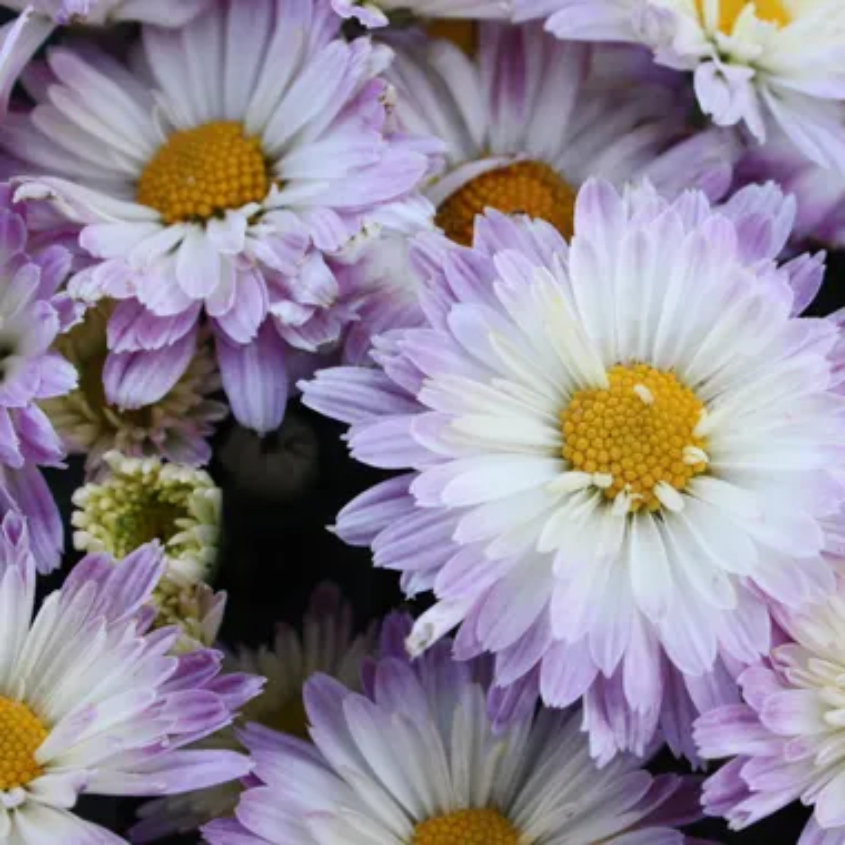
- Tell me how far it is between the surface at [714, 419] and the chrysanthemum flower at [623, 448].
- ~0.4 inches
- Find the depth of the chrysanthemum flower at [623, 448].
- ~10.1 inches
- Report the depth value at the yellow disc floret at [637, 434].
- ~10.1 inches
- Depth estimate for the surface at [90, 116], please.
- ~11.0 inches
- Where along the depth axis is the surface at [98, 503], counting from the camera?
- ~10.5 inches
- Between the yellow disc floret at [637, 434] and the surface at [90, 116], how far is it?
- ~2.7 inches
